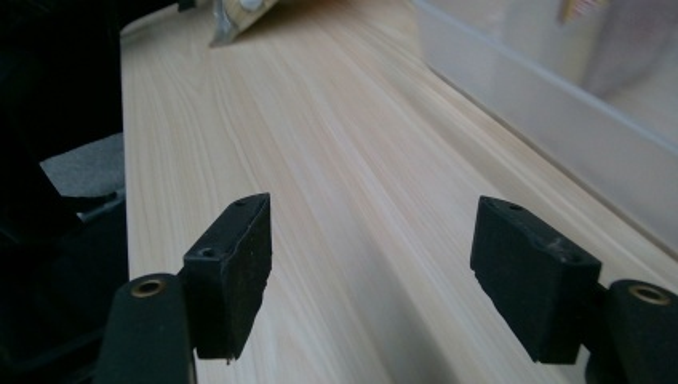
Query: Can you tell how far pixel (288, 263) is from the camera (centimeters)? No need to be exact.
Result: Approximately 17 centimeters.
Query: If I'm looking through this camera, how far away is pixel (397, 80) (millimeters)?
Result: Approximately 242 millimeters.
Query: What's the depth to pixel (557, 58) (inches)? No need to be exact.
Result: The camera is 6 inches from pixel (557, 58).
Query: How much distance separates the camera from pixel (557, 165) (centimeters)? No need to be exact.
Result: Approximately 17 centimeters.
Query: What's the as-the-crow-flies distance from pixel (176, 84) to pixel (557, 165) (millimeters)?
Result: Close to 302 millimeters.
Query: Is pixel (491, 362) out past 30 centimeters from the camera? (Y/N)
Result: N
